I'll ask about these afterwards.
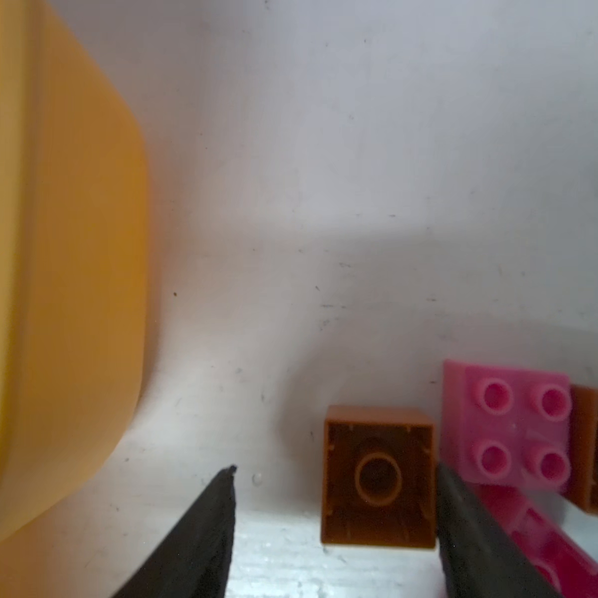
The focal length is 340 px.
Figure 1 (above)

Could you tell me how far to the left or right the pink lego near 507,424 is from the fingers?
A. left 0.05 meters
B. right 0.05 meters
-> B.
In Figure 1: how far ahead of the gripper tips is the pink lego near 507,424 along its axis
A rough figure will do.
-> 0.01 meters
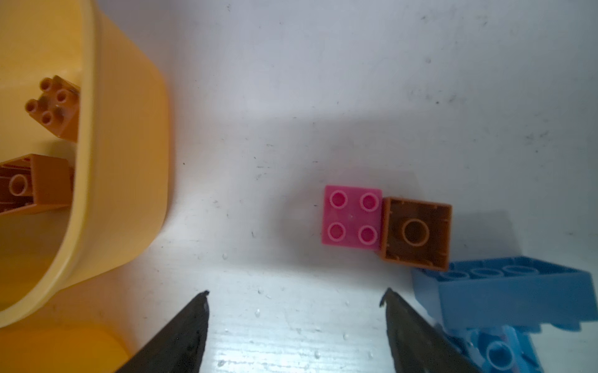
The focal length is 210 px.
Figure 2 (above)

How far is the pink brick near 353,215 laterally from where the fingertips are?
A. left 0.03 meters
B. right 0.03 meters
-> B.
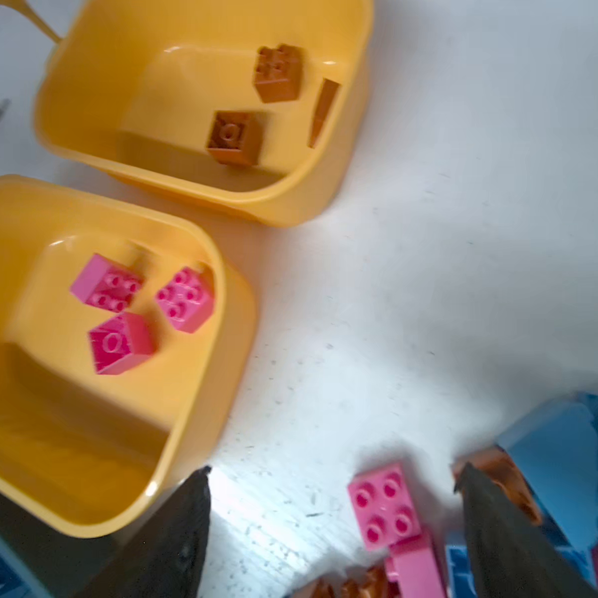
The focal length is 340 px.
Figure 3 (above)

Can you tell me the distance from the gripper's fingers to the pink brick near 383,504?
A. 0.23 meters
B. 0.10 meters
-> B.
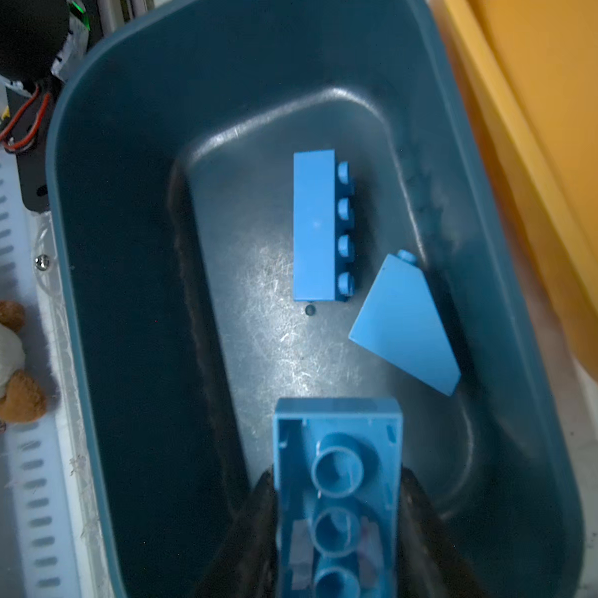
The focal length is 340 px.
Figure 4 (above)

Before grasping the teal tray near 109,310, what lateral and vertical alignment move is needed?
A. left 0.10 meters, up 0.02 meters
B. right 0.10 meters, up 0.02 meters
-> A.
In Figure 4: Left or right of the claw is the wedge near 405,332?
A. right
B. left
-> A.
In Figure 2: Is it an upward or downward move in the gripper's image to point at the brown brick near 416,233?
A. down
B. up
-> B.
